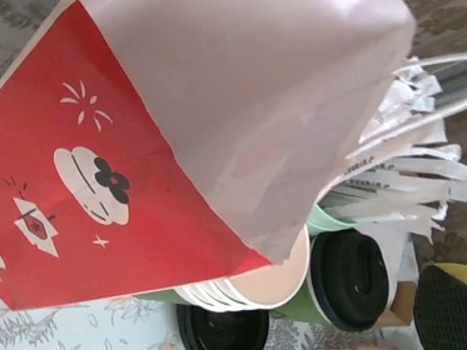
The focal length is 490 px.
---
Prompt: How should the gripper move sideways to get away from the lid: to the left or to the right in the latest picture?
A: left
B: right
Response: A

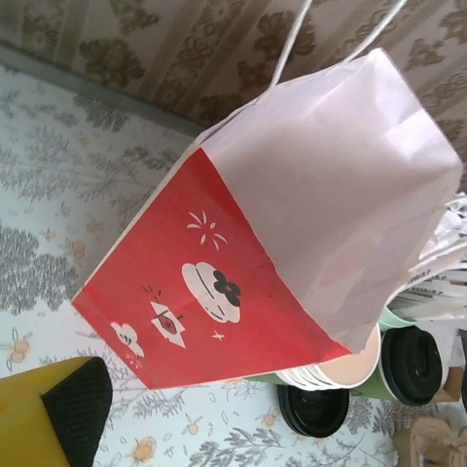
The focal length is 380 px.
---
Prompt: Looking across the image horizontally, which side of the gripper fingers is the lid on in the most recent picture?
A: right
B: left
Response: A

